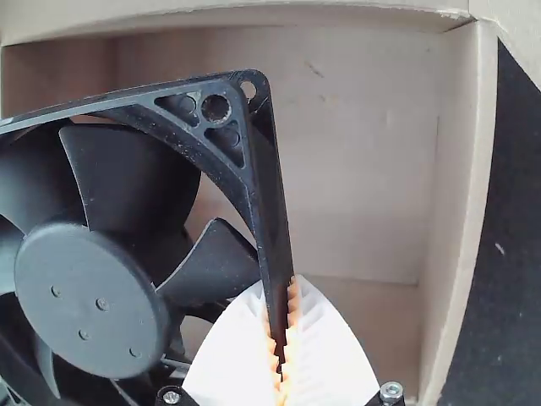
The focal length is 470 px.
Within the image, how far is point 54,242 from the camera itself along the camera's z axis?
0.420 ft

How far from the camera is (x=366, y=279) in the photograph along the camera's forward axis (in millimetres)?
233

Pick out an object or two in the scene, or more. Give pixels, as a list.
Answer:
- cooling fan (127, 278)

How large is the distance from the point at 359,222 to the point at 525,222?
8.6 centimetres

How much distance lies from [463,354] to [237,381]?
0.562 ft

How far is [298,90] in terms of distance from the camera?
21.2 centimetres

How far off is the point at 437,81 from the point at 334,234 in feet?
0.30

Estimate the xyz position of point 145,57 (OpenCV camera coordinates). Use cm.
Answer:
(-7.0, -8.3, 22.7)

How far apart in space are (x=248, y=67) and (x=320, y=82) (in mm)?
36

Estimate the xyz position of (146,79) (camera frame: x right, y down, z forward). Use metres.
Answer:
(-0.069, -0.071, 0.230)

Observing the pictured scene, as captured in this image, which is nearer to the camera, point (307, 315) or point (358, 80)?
point (307, 315)

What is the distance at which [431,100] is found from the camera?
19.6 centimetres

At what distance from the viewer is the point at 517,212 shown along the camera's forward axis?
0.20m

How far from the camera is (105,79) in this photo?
0.750 feet

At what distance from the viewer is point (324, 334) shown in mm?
122

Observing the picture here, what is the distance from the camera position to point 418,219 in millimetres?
215

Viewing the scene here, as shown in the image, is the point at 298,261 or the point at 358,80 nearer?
the point at 358,80

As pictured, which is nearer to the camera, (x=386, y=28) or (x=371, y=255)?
(x=386, y=28)
